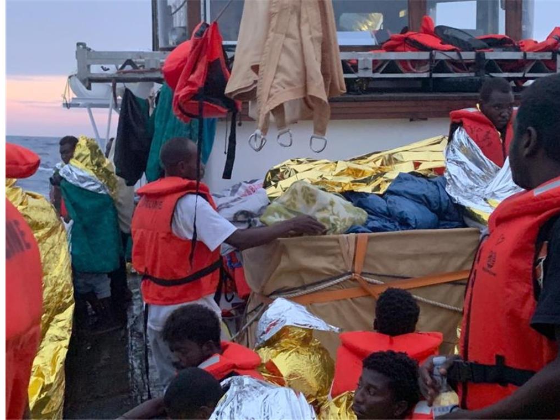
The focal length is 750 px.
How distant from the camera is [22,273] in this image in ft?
5.77

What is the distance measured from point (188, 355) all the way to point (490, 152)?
2.77 m

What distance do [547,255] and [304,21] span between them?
2.01 meters

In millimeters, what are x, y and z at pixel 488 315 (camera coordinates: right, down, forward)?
(546, 276, 1968)

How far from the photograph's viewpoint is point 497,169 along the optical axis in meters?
5.08

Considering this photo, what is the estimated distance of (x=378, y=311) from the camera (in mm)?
3804

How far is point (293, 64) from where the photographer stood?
341 centimetres

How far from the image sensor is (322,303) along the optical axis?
471 cm

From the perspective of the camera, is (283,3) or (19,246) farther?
(283,3)

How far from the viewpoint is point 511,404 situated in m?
1.79

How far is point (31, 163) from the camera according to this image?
6.88ft

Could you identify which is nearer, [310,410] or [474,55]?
[310,410]

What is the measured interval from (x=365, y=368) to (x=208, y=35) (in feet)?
7.57

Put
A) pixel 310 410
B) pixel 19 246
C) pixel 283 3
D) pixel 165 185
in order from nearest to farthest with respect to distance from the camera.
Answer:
1. pixel 19 246
2. pixel 310 410
3. pixel 283 3
4. pixel 165 185

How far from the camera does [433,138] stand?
19.6 ft

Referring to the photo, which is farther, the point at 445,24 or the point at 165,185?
the point at 445,24

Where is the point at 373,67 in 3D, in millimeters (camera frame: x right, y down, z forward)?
(751, -1145, 6049)

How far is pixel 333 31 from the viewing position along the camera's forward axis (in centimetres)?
360

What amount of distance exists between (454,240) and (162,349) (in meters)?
1.95

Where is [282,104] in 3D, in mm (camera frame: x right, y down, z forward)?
(13, -480, 3434)

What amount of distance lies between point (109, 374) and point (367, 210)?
2.55 metres

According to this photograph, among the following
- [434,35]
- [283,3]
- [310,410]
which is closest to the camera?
[310,410]

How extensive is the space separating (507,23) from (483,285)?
5.68m
